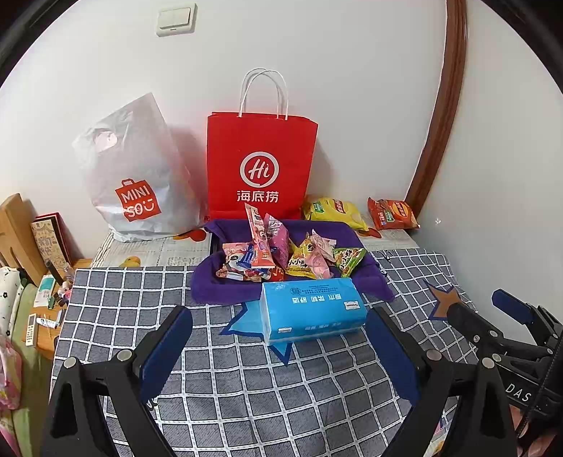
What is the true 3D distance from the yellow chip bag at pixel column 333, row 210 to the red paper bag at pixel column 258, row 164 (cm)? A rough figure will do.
about 25 cm
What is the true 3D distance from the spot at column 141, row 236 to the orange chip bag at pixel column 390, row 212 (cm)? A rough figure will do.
about 72 cm
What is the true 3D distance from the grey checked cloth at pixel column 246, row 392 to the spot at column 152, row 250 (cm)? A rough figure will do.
about 36 cm
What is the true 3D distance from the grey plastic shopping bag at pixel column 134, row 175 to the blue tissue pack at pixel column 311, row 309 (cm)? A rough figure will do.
about 40 cm
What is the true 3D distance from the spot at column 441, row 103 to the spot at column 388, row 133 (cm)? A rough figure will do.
about 25 cm
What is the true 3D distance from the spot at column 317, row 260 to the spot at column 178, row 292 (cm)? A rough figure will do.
about 26 cm
